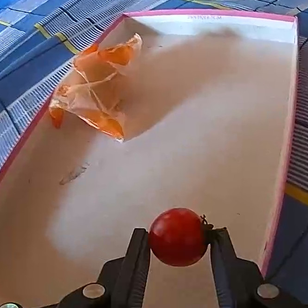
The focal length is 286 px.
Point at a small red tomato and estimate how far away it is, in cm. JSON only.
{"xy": [178, 243], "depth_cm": 10.8}
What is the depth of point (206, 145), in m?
0.194
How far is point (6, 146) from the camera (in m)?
0.242
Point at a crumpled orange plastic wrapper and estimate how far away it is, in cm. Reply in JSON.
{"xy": [94, 89], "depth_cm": 19.1}
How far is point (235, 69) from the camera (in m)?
0.232
